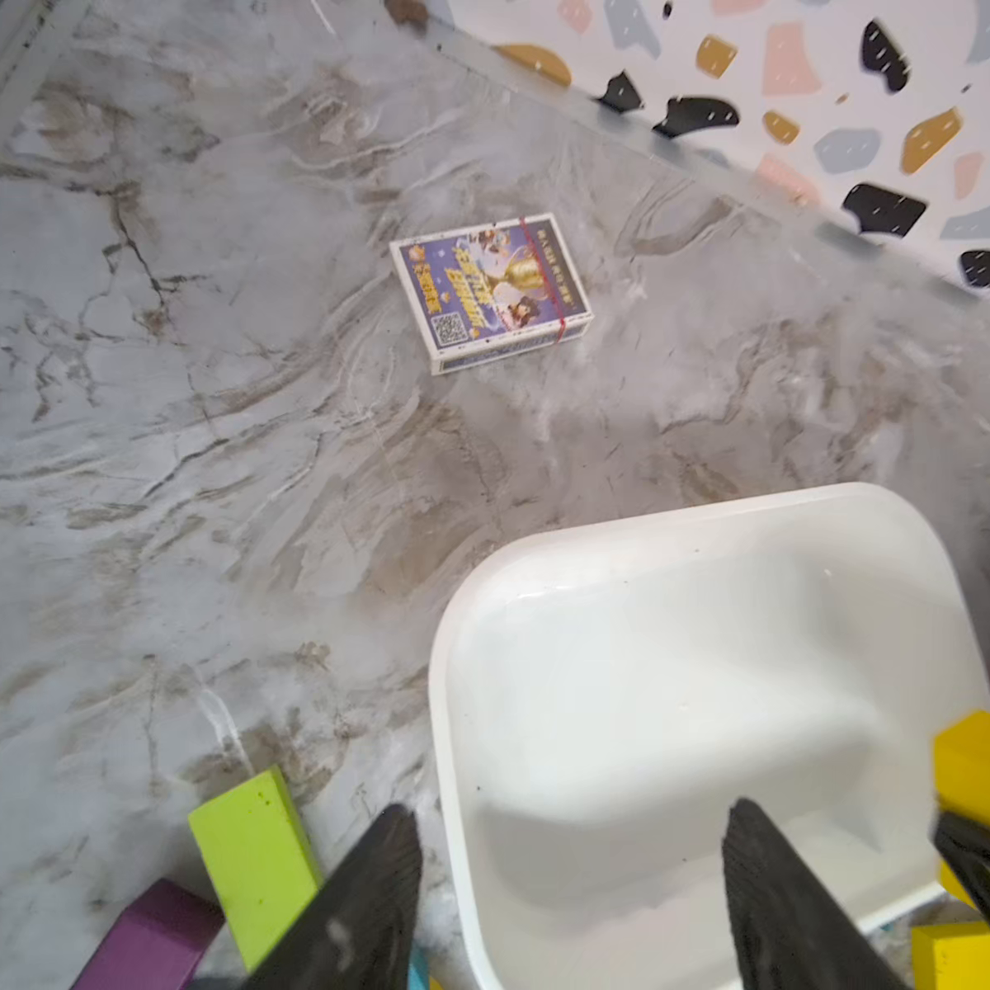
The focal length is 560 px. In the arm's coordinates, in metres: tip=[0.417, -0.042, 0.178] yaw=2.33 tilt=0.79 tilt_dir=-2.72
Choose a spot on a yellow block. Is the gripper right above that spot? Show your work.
Yellow block: at (250, 836)
Spot straight below the gripper: (461, 739)
Gap right in the image ≈ -0.075 m
Gap up in the image ≈ -0.028 m
Image right, in the arm's axes = (cos(yaw), sin(yaw)) = (cos(2.33), sin(2.33)) = (-0.688, 0.725)
Image up, in the arm's axes = (-sin(yaw), cos(yaw)) = (-0.725, -0.688)
Move = gap right × image right + gap up × image up = -0.075 × (-0.688, 0.725) + (-0.028) × (-0.725, -0.688) = (0.072, -0.035) m
New position = tip + move = (0.417, -0.042) + (0.072, -0.035) = (0.489, -0.077) m
Length of the move = √(0.072² + (-0.035)²) = 0.080 m
Lined up (within 0.02 m)? 0.080 ≥ 0.02, so no
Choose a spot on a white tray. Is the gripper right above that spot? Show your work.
White tray: at (679, 662)
Spot straight below the gripper: (461, 739)
Gap right in the image ≈ 0.104 m
Gap up in the image ≈ 0.030 m
Image right, in the arm's axes = (cos(yaw), sin(yaw)) = (cos(2.33), sin(2.33)) = (-0.688, 0.725)
Image up, in the arm's axes = (-sin(yaw), cos(yaw)) = (-0.725, -0.688)
Move = gap right × image right + gap up × image up = 0.104 × (-0.688, 0.725) + 0.030 × (-0.725, -0.688) = (-0.093, 0.055) m
New position = tip + move = (0.417, -0.042) + (-0.093, 0.055) = (0.324, 0.013) m
Length of the move = √((-0.093)² + 0.055²) = 0.108 m
Lined up (within 0.02 m)? 0.108 ≥ 0.02, so no
